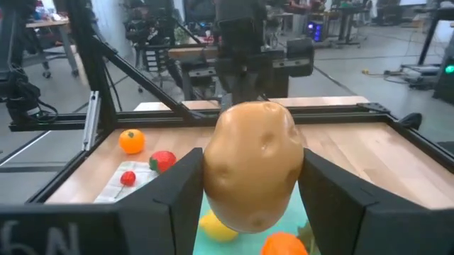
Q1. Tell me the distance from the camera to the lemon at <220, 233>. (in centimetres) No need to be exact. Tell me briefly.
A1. Maybe 29 cm.

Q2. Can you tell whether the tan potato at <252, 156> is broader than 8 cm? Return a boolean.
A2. false

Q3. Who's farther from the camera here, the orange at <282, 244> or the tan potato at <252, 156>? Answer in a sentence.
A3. The orange is the farther one.

